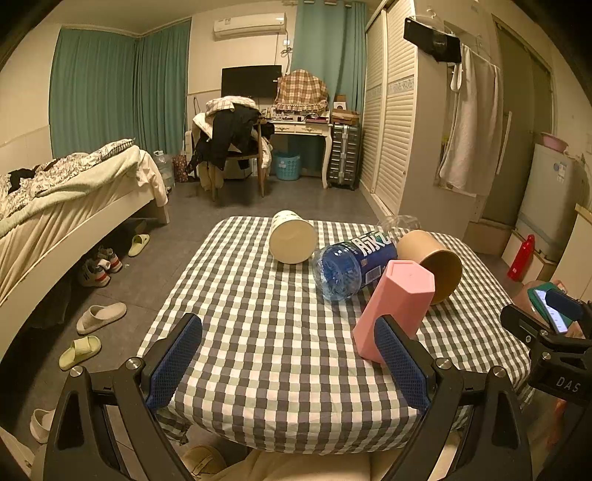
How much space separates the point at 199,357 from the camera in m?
0.202

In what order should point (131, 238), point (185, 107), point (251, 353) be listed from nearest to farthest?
point (251, 353) < point (131, 238) < point (185, 107)

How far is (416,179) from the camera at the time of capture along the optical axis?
45.51 inches

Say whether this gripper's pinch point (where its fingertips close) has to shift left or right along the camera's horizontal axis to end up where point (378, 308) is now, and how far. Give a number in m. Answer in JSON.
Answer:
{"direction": "right", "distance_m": 0.080}

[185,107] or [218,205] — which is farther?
[185,107]

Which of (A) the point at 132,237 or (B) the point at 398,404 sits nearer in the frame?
(B) the point at 398,404

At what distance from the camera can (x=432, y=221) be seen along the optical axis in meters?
1.281

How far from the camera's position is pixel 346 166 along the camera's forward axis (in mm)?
2229

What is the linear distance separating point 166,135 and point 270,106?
1590mm

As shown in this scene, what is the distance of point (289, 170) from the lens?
248.4 centimetres

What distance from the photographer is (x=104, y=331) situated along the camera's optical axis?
717mm

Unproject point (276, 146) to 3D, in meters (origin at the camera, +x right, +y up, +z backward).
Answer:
(-0.130, 1.286, -2.527)

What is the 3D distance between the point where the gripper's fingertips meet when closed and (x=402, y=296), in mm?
99

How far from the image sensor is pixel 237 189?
2.231 m

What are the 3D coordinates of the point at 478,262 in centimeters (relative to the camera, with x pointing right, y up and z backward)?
(41.6, -2.1, -36.6)

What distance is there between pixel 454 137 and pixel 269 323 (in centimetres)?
145.0

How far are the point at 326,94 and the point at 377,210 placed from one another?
1533 mm

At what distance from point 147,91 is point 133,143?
2347 millimetres

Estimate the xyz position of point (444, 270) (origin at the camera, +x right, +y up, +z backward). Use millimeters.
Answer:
(232, -25, -279)

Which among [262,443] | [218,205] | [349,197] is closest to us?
[262,443]

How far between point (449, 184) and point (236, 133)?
1481 millimetres

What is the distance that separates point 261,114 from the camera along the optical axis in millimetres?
1619

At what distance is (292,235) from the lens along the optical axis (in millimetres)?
326

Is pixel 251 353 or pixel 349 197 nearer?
pixel 251 353

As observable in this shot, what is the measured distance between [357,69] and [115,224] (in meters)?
2.789

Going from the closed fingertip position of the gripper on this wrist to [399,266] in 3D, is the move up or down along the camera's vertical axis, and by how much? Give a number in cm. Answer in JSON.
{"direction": "up", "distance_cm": 2.3}

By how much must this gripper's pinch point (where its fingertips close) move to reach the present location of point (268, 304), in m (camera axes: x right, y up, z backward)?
(-0.023, -0.028, -0.143)
